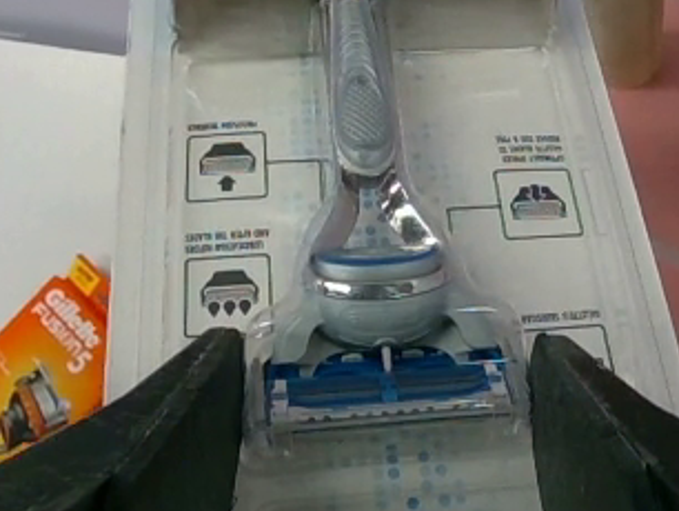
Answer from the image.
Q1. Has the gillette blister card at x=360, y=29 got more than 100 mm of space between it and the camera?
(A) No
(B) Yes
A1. B

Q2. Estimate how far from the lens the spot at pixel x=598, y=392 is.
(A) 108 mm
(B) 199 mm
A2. A

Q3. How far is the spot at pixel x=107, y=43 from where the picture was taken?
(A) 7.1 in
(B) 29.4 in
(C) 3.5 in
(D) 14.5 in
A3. B

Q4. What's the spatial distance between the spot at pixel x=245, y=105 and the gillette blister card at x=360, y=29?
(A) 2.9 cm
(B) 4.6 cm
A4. A

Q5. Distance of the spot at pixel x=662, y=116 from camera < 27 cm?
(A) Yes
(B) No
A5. B

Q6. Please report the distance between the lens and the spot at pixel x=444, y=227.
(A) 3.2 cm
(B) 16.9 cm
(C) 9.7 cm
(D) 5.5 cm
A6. B

